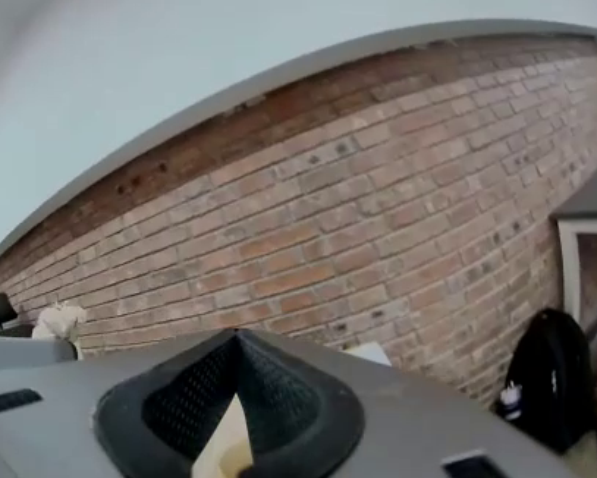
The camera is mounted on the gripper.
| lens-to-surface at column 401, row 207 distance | 639 millimeters |
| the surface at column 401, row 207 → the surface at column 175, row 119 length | 686 millimeters |
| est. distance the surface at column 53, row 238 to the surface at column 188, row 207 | 765 millimeters |
